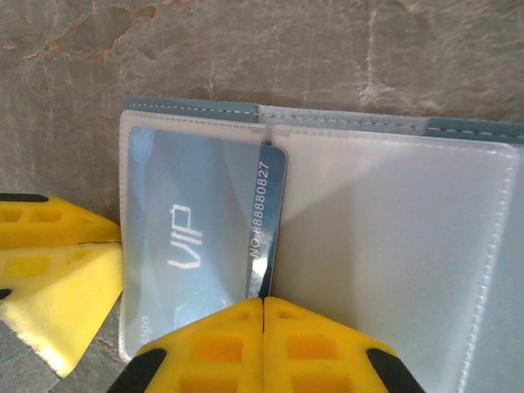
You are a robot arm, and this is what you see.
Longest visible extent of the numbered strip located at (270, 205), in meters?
0.042 m.

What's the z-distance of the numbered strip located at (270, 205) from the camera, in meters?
0.085 m.

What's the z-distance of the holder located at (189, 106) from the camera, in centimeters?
9.9 cm.

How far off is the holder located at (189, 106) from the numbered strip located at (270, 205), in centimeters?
4.1 cm.

